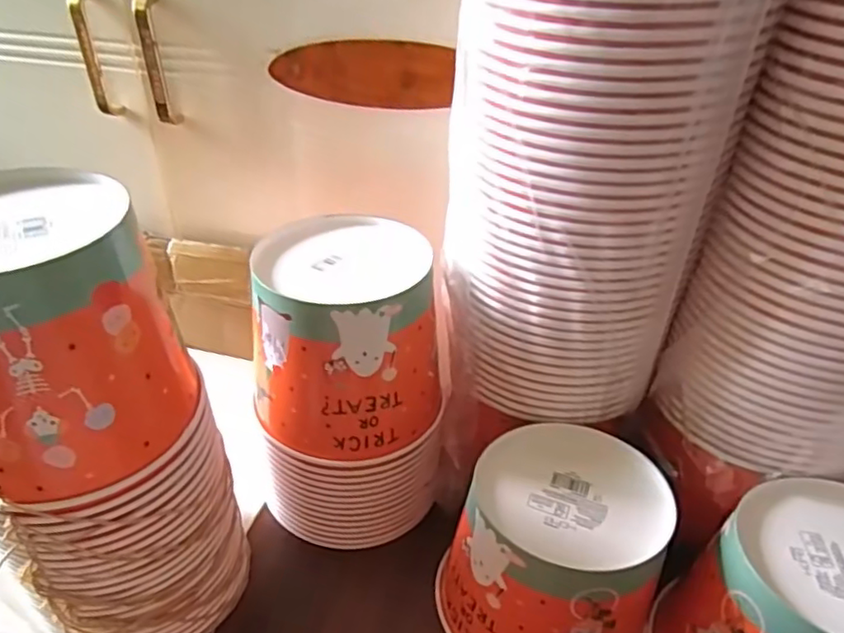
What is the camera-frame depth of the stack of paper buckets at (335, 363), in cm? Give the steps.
Edge pixels: (343, 214), (353, 549)
Physical span across the view ≈ 27.6 cm
Span in the image = √((353 − 343)² + (549 − 214)²) = 335 px
Focal length ≈ 640 px
Depth = focal length × physical span / span in the image = 640 × 27.6 / 335 = 52.7 cm
